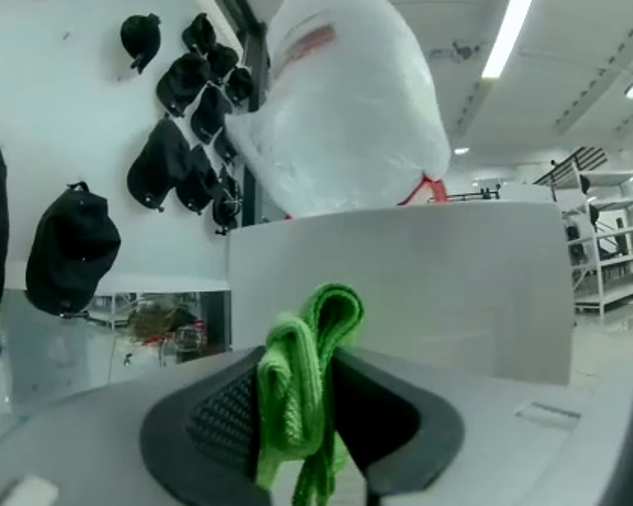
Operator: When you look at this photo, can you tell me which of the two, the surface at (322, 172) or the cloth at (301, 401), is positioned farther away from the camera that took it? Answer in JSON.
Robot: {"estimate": "surface at (322, 172)"}
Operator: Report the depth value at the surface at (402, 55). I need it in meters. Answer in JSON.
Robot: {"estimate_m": 0.212}
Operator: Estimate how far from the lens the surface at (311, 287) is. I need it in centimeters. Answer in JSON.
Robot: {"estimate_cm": 16.2}
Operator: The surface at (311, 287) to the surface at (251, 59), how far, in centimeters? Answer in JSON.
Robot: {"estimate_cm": 157.1}
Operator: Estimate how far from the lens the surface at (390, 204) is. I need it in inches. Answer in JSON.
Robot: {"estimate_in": 8.7}
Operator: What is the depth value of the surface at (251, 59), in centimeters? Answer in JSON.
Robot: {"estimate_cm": 108.4}
